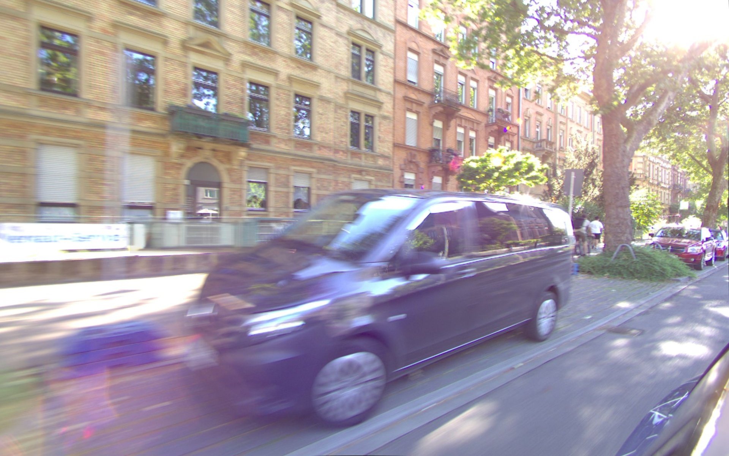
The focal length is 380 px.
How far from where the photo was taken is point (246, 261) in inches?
127

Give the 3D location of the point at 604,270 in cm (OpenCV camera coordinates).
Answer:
(710, 131, 1091)

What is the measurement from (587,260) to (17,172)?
17602 millimetres

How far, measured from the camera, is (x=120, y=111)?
3.68 m

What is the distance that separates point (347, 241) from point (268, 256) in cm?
78

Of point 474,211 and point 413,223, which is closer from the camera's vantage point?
point 413,223

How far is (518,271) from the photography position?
14.2ft

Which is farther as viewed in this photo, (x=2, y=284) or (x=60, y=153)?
(x=60, y=153)

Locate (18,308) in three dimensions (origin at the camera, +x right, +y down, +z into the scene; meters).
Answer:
(-4.92, 1.17, 5.44)

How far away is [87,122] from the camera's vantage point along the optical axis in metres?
12.4

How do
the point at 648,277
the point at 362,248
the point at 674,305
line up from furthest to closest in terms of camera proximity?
the point at 648,277 → the point at 674,305 → the point at 362,248

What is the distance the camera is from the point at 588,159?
29.0 metres

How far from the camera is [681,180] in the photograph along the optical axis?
69.6m

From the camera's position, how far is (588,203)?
25585 millimetres

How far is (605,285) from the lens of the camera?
913 cm

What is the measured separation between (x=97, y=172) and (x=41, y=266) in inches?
261

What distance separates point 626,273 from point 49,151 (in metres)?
17.8

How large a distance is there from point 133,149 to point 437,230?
42.5 feet

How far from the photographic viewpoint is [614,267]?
35.8ft

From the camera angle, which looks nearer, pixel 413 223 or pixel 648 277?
pixel 413 223

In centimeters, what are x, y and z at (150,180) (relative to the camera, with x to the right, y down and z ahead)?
(-769, -152, 1385)

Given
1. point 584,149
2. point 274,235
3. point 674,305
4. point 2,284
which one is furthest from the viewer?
point 584,149

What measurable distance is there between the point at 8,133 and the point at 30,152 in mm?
700
